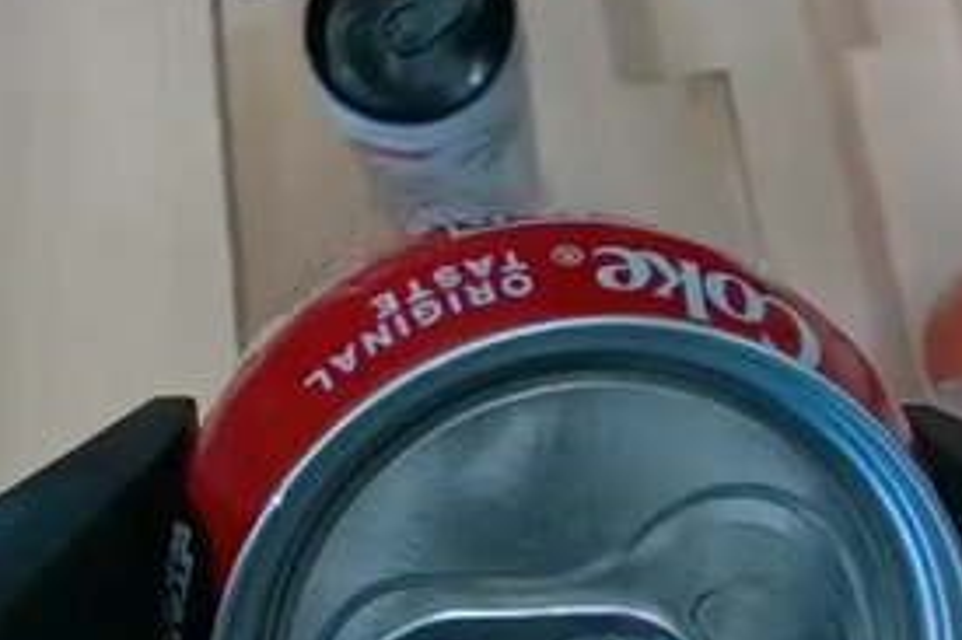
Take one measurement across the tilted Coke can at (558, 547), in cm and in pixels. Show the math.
Physical size ≈ 5.2 cm
Edges: (211, 547), (960, 547)
Size in the image = 960 - 211 = 749 px
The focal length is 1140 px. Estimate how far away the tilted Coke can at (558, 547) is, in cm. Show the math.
Distance = focal length · physical size / size in the image = 1140 · 5.2 / 749 = 7.9 cm
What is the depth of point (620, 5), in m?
0.445
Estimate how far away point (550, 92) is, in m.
0.440
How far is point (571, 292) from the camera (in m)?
0.078
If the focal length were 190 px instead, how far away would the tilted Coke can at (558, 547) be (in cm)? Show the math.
Distance = focal length · physical size / size in the image = 190 · 5.2 / 749 = 1.3 cm
